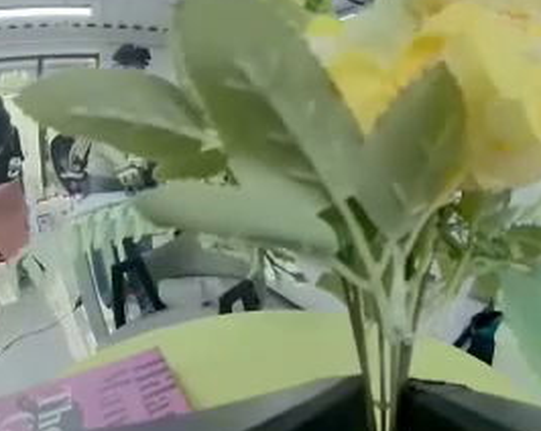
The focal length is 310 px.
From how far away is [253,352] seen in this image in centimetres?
41.2

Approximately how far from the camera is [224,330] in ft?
1.532

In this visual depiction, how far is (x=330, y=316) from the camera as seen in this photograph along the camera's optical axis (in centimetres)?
47.7

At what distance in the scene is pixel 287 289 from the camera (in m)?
1.867

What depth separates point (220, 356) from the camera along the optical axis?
16.21 inches

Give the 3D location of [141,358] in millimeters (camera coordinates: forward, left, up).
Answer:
(359, 161, -165)

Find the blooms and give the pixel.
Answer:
(460, 78)

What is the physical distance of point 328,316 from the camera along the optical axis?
0.478 m

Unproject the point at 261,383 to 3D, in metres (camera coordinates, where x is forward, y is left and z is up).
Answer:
(0.354, 0.020, -0.200)

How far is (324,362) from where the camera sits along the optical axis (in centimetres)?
37.3

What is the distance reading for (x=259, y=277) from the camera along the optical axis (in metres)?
0.902
